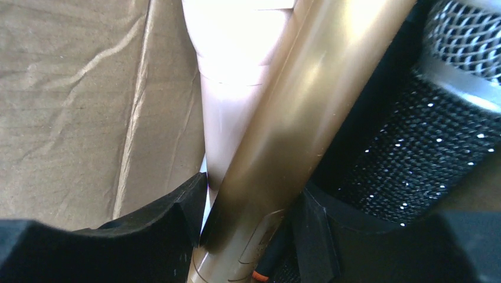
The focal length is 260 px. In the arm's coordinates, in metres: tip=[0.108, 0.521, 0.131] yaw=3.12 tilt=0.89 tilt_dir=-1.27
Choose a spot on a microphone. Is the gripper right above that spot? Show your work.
Microphone: pixel (437, 137)
Going straight down, the gripper lands at: (237, 174)
Error right in the image ≈ 0.090 m
Error up in the image ≈ 0.022 m
Image right, in the arm's axes = (cos(yaw), sin(yaw)) = (cos(3.12), sin(3.12)) = (-1.000, 0.022)
Image up, in the arm's axes = (-sin(yaw), cos(yaw)) = (-0.022, -1.000)
Move = error right × image right + error up × image up = 0.090 × (-1.000, 0.022) + 0.022 × (-0.022, -1.000) = (-0.090, -0.020) m
Goal = tip + move = (0.108, 0.521) + (-0.090, -0.020) = (0.018, 0.501) m
Length of the move = √((-0.090)² + (-0.020)²) = 0.092 m
Lined up (within 0.02 m)? 0.092 ≥ 0.02, so no
